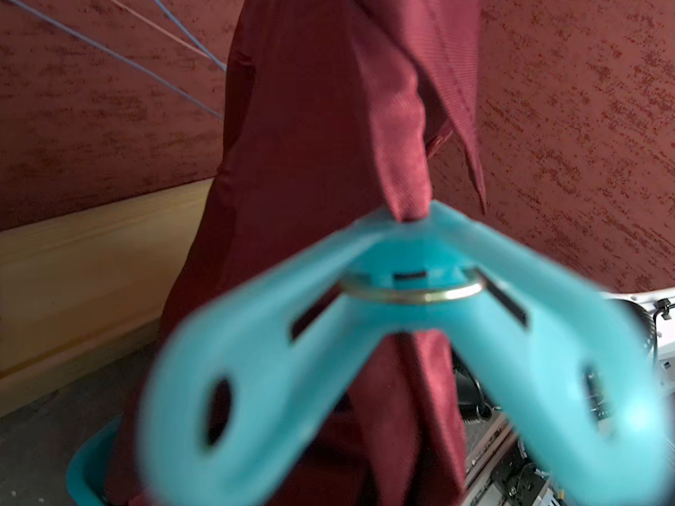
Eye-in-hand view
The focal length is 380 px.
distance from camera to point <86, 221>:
70.3 cm
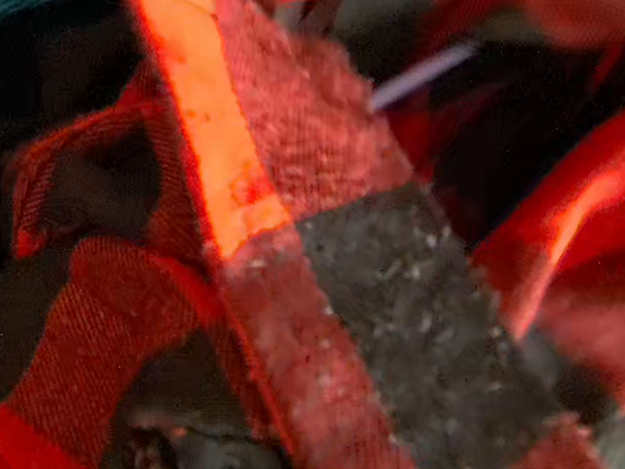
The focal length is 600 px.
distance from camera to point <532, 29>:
12.6 cm
